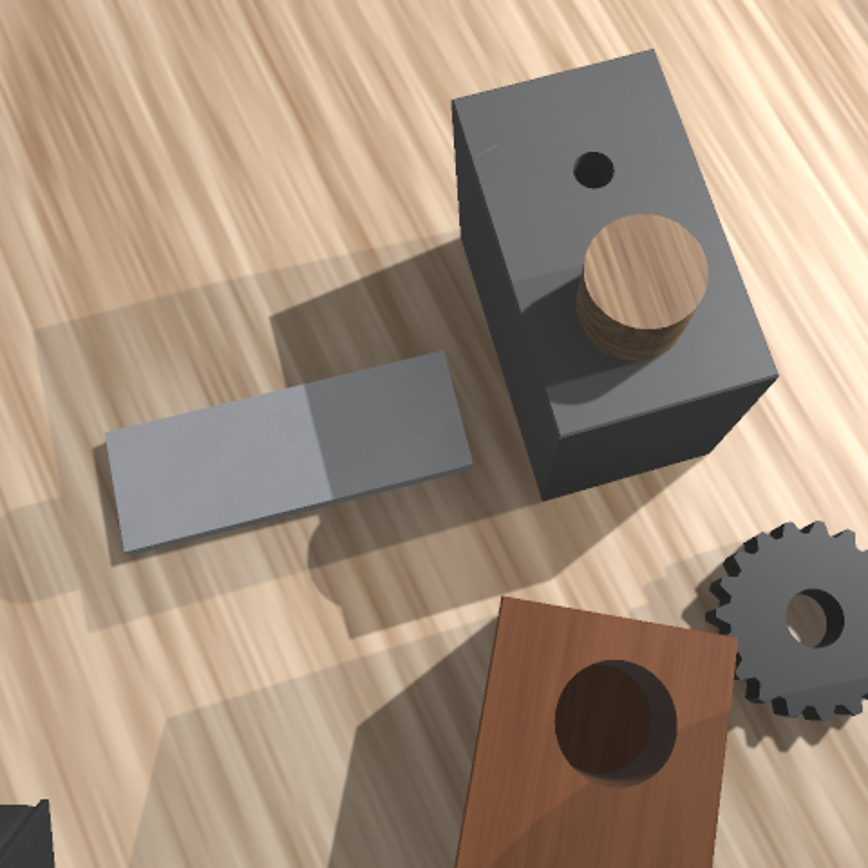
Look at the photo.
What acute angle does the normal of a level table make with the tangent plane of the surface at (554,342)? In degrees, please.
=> 90 deg
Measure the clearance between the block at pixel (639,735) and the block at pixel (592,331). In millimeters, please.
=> 29 mm
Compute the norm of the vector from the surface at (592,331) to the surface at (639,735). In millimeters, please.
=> 94 mm
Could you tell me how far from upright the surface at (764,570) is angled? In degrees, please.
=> 90 deg
